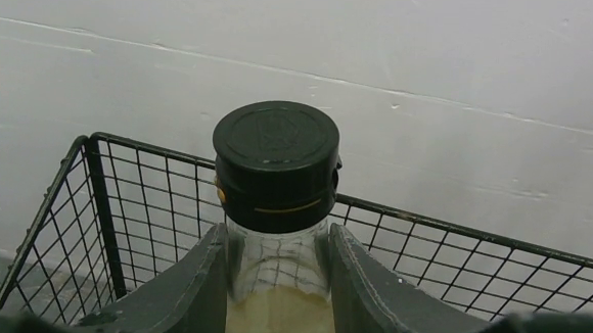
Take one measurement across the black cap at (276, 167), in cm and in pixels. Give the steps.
True size ≈ 3.6 cm
Endpoints: (274, 101), (279, 232)
Size in the image = √((279 − 274)² + (232 − 101)²) = 131 px
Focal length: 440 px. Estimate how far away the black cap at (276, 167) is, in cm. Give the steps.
Depth = focal length × true size / size in the image = 440 × 3.6 / 131 = 12.1 cm
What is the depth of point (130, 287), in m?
0.375
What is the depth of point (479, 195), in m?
0.289
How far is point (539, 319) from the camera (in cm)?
3.4
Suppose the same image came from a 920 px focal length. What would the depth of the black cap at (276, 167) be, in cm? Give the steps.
Depth = focal length × true size / size in the image = 920 × 3.6 / 131 = 25.3 cm
